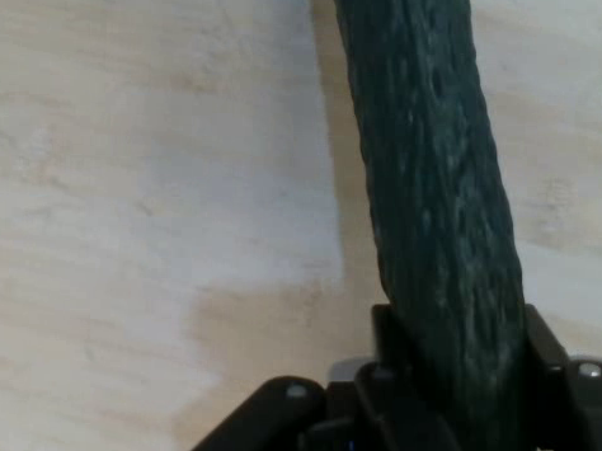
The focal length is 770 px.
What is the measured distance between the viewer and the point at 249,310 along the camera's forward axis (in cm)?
26.1

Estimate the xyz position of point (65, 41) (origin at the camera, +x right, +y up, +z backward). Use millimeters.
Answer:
(-83, 65, -273)

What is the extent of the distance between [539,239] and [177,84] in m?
0.134

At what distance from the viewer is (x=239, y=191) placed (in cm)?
26.4

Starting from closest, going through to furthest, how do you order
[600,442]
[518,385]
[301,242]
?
[600,442], [518,385], [301,242]

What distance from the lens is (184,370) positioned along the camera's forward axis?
0.261 metres

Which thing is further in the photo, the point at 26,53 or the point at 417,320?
the point at 26,53

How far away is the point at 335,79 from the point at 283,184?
40mm

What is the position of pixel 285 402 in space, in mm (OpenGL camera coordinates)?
(-3, -30, -132)

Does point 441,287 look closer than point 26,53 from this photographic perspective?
Yes

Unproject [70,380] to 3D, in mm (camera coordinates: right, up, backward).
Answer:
(-78, -53, -265)

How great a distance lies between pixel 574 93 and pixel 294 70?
0.094 metres

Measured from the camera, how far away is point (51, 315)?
267 millimetres

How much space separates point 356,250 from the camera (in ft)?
0.846

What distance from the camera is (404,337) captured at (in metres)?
0.157

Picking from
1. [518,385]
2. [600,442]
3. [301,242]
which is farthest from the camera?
[301,242]

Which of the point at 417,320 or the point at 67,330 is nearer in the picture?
the point at 417,320

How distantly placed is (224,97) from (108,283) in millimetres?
76

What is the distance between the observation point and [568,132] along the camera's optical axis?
0.833 ft

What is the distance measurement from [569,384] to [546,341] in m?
0.022

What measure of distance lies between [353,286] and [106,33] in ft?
0.407

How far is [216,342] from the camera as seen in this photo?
26.1 centimetres

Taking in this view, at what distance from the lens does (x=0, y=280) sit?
0.269m
